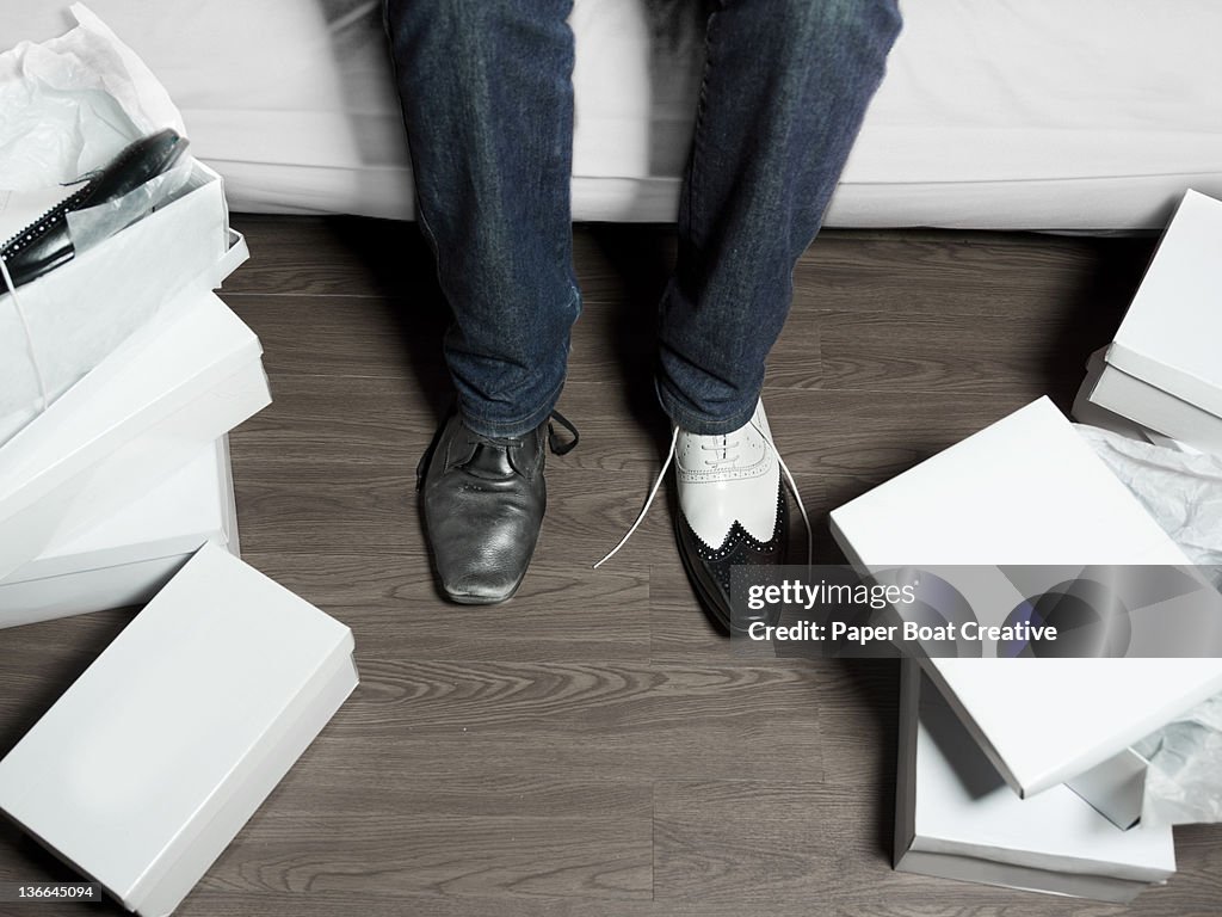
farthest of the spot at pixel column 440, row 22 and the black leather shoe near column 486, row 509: black leather shoe near column 486, row 509
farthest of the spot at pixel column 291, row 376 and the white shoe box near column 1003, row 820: spot at pixel column 291, row 376
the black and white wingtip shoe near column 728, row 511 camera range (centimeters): 158.4
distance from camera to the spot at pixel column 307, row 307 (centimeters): 178.5
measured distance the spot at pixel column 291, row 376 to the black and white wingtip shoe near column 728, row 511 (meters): 0.477
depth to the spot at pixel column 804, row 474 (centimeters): 168.5
